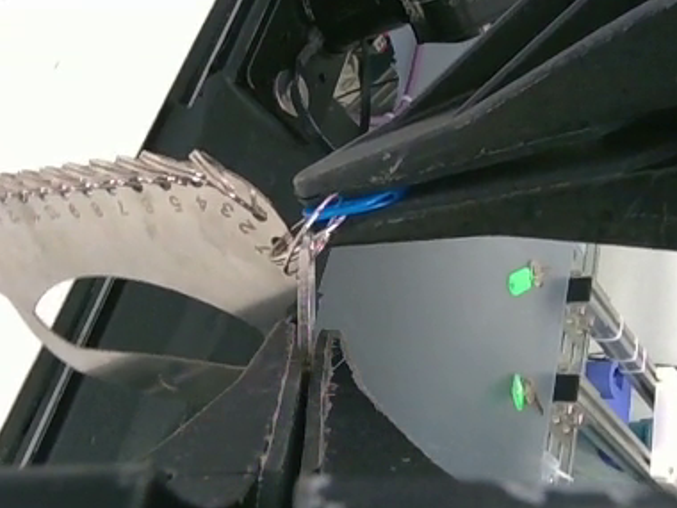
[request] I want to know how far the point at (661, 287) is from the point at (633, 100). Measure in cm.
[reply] 249.9cm
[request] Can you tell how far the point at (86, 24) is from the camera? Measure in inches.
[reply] 13.5in
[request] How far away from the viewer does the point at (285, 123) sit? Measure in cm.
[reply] 44.2cm
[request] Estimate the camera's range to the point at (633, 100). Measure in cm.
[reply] 11.1cm
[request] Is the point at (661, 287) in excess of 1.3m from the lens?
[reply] yes
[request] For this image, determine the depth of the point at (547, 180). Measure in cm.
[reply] 12.4cm
